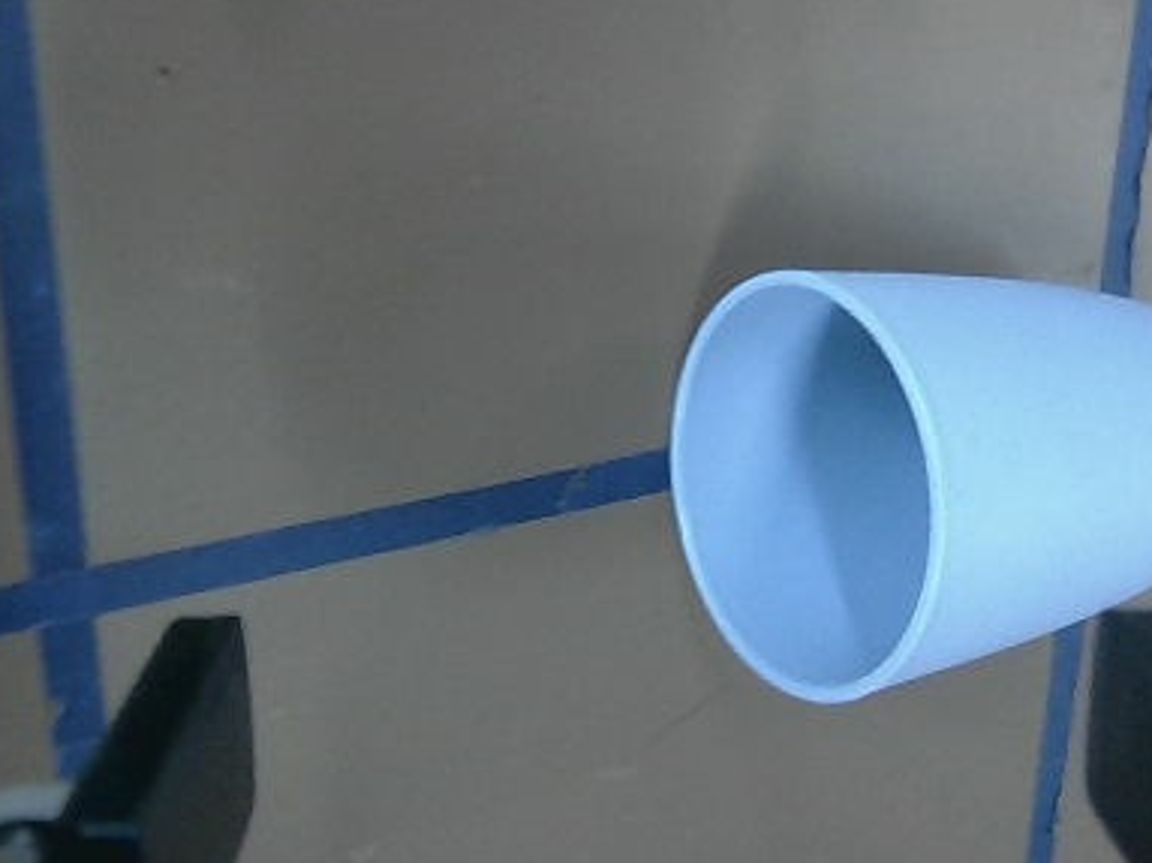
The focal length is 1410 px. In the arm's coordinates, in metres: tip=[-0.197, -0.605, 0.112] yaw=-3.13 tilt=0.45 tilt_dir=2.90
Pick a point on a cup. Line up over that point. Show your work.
Cup: at (879, 533)
Spot straight below the gripper: (375, 347)
Error right in the picture ≈ 0.096 m
Error up in the picture ≈ -0.048 m
Picture right, in the arm's axes = (cos(yaw), sin(yaw)) = (cos(-3.13), sin(-3.13)) = (-1.000, -0.012)
Picture up, in the arm's axes = (-sin(yaw), cos(yaw)) = (0.012, -1.000)
Move = error right × picture right + error up × picture up = 0.096 × (-1.000, -0.012) + (-0.048) × (0.012, -1.000) = (-0.097, 0.047) m
Target = tip + move = (-0.197, -0.605) + (-0.097, 0.047) = (-0.294, -0.558) m
Length of the move = √((-0.097)² + 0.047²) = 0.108 m
Lined up before moving (within 0.02 m)? 0.108 ≥ 0.02, so no
